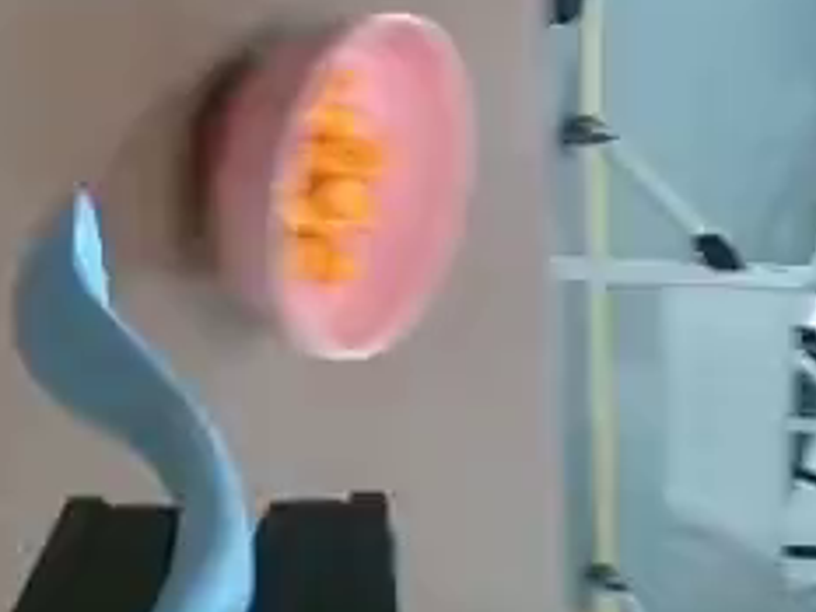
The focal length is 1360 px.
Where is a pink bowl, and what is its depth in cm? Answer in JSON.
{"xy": [411, 82], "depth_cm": 56.0}
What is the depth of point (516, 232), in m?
0.797
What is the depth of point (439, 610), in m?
0.785
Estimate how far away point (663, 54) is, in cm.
392.1
